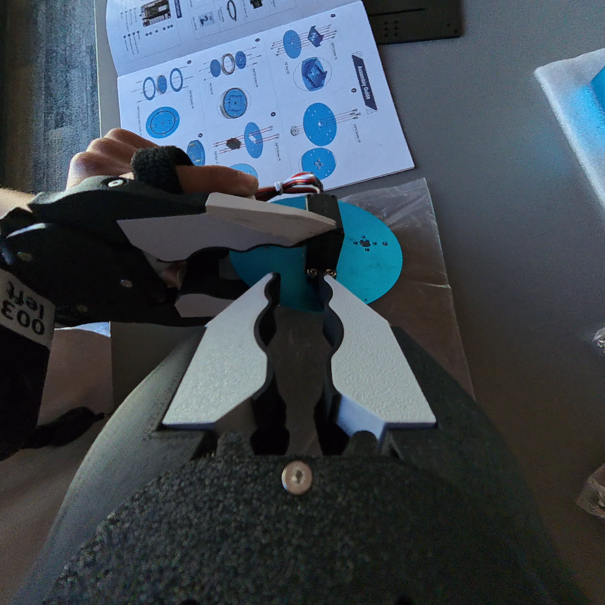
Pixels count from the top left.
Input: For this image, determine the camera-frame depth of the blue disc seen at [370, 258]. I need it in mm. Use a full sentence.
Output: From the lens, the blue disc seen at [370, 258] is about 176mm away.
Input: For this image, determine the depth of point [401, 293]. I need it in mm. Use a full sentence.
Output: From the lens, point [401, 293] is about 213mm away.
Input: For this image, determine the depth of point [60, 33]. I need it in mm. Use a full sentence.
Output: From the lens, point [60, 33] is about 1453mm away.
